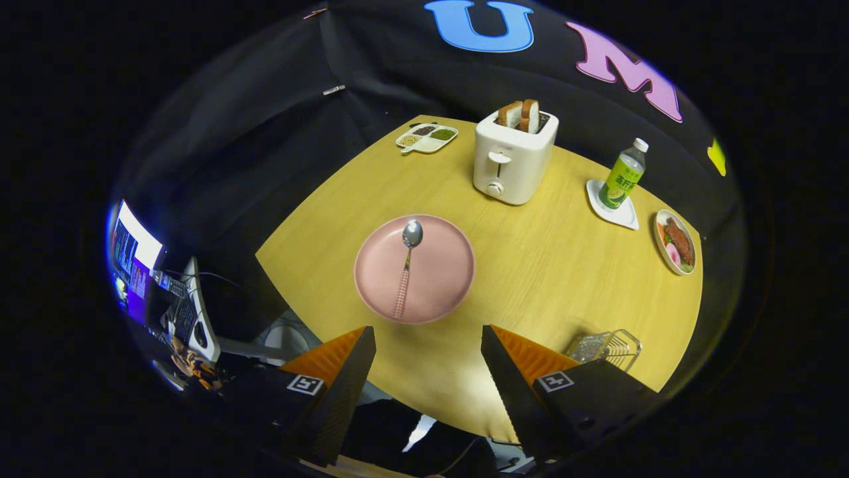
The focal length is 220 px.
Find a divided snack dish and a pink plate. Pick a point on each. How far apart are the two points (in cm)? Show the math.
Divided snack dish: at (426, 137), depth ≈ 58.7 cm
Pink plate: at (445, 278), depth ≈ 34.3 cm
Difference across the image ≈ 44.4 cm
Depth difference = 58.7 - 34.3 = 24.4 cm
Straight-line distance = sqrt(difference across the image^2 + depth difference^2) = sqrt(44.4^2 + 24.4^2) = 50.7 cm
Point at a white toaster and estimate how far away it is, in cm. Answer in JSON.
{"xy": [515, 157], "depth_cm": 30.2}
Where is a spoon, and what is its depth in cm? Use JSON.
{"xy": [406, 265], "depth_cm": 36.5}
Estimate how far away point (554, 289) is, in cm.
30.8
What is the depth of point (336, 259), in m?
0.398
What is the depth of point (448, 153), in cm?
54.2
